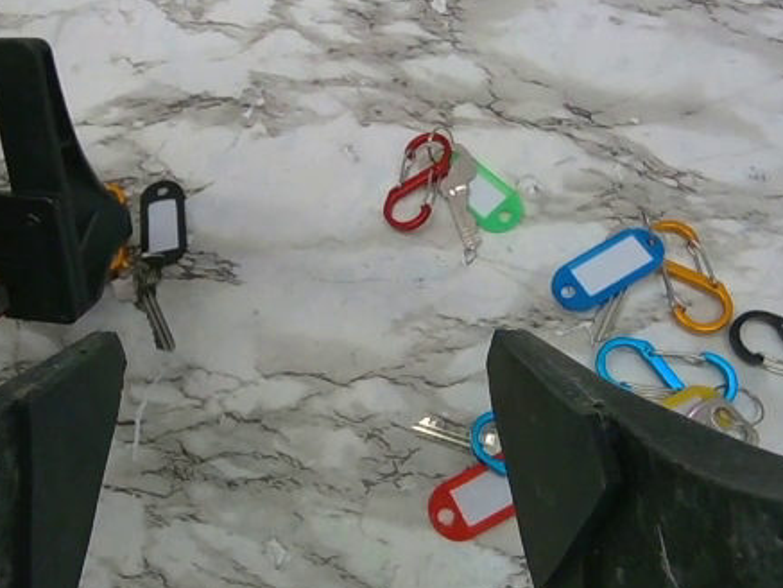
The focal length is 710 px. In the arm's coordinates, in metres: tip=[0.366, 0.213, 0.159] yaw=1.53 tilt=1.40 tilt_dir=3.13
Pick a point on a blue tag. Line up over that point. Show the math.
Blue tag: pixel (593, 276)
Spot straight below the gripper: (376, 484)
Error right in the image ~ 0.095 m
Error up in the image ~ 0.077 m
Image right, in the arm's axes = (cos(yaw), sin(yaw)) = (cos(1.53), sin(1.53)) = (0.041, 0.999)
Image up, in the arm's axes = (-sin(yaw), cos(yaw)) = (-0.999, 0.041)
Move = error right * image right + error up * image up = 0.095 * (0.041, 0.999) + 0.077 * (-0.999, 0.041) = (-0.073, 0.098) m
Goal = tip + move = (0.366, 0.213) + (-0.073, 0.098) = (0.293, 0.311) m
Distance to move = sqrt((-0.073)**2 + 0.098**2) = 0.122 m
Lined up before moving (within 0.02 m)? 0.122 >= 0.02, so no
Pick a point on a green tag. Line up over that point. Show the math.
Green tag: pixel (495, 201)
Spot straight below the gripper: (376, 484)
Error right in the image ~ 0.059 m
Error up in the image ~ 0.120 m
Image right, in the arm's axes = (cos(yaw), sin(yaw)) = (cos(1.53), sin(1.53)) = (0.041, 0.999)
Image up, in the arm's axes = (-sin(yaw), cos(yaw)) = (-0.999, 0.041)
Move = error right * image right + error up * image up = 0.059 * (0.041, 0.999) + 0.120 * (-0.999, 0.041) = (-0.117, 0.064) m
Goal = tip + move = (0.366, 0.213) + (-0.117, 0.064) = (0.249, 0.277) m
Distance to move = sqrt((-0.117)**2 + 0.064**2) = 0.133 m
Lined up before moving (within 0.02 m)? 0.133 >= 0.02, so no
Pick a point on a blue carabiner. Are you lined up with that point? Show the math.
Blue carabiner: pixel (479, 441)
Spot straight below the gripper: (376, 484)
Error right in the image ~ 0.040 m
Error up in the image ~ 0.014 m
Image right, in the arm's axes = (cos(yaw), sin(yaw)) = (cos(1.53), sin(1.53)) = (0.041, 0.999)
Image up, in the arm's axes = (-sin(yaw), cos(yaw)) = (-0.999, 0.041)
Move = error right * image right + error up * image up = 0.040 * (0.041, 0.999) + 0.014 * (-0.999, 0.041) = (-0.012, 0.041) m
Goal = tip + move = (0.366, 0.213) + (-0.012, 0.041) = (0.354, 0.254) m
Distance to move = sqrt((-0.012)**2 + 0.041**2) = 0.043 m
Lined up (within 0.02 m)? 0.043 >= 0.02, so no
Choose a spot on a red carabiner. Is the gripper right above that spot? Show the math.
Red carabiner: pixel (427, 178)
Spot straight below the gripper: (376, 484)
Error right in the image ~ 0.030 m
Error up in the image ~ 0.131 m
Image right, in the arm's axes = (cos(yaw), sin(yaw)) = (cos(1.53), sin(1.53)) = (0.041, 0.999)
Image up, in the arm's axes = (-sin(yaw), cos(yaw)) = (-0.999, 0.041)
Move = error right * image right + error up * image up = 0.030 * (0.041, 0.999) + 0.131 * (-0.999, 0.041) = (-0.130, 0.035) m
Goal = tip + move = (0.366, 0.213) + (-0.130, 0.035) = (0.236, 0.248) m
Distance to move = sqrt((-0.130)**2 + 0.035**2) = 0.135 m
Lined up (within 0.02 m)? 0.135 >= 0.02, so no
